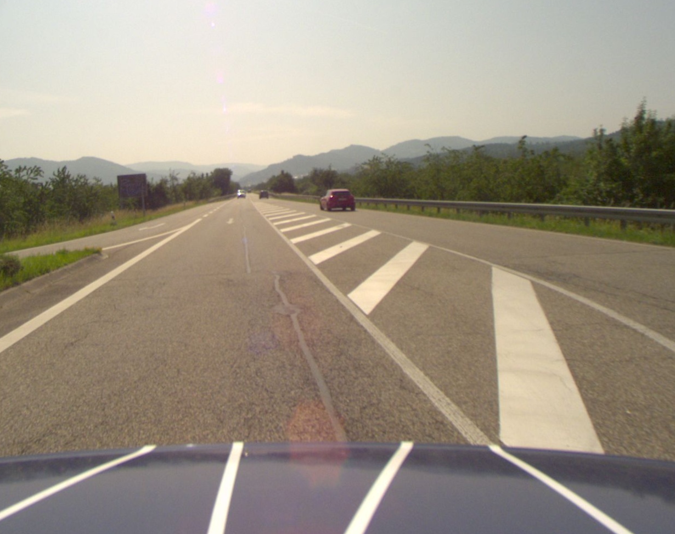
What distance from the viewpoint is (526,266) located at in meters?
11.2

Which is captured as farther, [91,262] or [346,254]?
[346,254]

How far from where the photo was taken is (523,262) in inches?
470

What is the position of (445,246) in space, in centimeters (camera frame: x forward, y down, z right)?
(1518, -66, 286)

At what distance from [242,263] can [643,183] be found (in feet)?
49.3

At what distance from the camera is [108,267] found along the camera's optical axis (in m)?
11.3

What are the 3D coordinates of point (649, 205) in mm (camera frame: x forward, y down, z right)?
(20032, -2338, 10619)

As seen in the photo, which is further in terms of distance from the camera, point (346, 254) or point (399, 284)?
point (346, 254)

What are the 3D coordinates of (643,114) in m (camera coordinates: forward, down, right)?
(21.10, -5.94, 11.31)

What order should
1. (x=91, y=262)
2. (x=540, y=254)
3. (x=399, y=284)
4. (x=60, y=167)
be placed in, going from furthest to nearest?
(x=60, y=167), (x=540, y=254), (x=91, y=262), (x=399, y=284)

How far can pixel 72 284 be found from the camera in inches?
361

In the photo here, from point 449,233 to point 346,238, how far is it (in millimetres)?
3747

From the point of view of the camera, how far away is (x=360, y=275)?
1030 centimetres

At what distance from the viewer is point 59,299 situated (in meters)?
7.76

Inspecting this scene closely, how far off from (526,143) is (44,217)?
33974 millimetres

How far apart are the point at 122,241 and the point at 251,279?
34.8 ft

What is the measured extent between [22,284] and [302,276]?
5.27 m

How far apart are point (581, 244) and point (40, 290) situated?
1330 cm

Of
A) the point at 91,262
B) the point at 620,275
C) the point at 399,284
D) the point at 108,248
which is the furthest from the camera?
the point at 108,248

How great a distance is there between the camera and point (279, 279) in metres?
9.85

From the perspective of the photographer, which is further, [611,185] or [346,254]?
[611,185]

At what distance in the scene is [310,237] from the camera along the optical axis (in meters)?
19.3

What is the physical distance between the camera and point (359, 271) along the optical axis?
10746 mm
